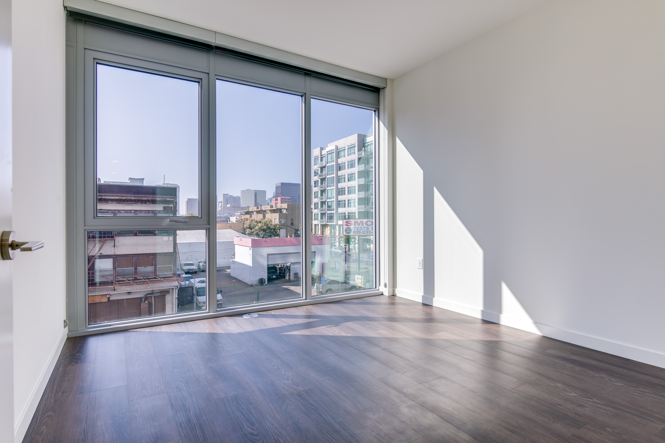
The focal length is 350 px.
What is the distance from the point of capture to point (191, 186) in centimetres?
330

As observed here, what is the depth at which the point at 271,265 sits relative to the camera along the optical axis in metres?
3.71

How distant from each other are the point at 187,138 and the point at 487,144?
9.10ft

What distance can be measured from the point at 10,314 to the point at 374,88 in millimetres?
4149

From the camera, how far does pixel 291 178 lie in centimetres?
383

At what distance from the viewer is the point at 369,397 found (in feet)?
6.18

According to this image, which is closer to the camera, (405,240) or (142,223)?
(142,223)

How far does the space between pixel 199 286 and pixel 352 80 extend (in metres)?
2.84

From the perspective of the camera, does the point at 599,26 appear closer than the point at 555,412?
No

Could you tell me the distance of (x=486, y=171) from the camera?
328cm

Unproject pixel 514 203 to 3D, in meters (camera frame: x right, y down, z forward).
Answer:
(1.57, -0.16, 3.05)

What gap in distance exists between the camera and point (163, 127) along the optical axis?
10.4 ft

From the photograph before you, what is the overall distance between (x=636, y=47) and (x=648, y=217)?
44.5 inches

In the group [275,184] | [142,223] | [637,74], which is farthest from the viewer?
[275,184]

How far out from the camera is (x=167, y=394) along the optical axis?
75.5 inches

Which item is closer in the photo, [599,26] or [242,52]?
[599,26]

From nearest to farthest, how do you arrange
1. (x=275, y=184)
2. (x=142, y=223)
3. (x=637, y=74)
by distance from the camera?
(x=637, y=74), (x=142, y=223), (x=275, y=184)

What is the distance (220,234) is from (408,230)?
2098 millimetres

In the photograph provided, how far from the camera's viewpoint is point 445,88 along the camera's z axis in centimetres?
367

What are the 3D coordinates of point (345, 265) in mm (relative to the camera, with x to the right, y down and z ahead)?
(153, 530, 4238)

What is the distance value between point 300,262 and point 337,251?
0.51 metres

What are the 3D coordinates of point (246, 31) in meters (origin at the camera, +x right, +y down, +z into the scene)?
(-0.78, -1.73, 3.23)

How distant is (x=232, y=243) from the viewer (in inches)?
137
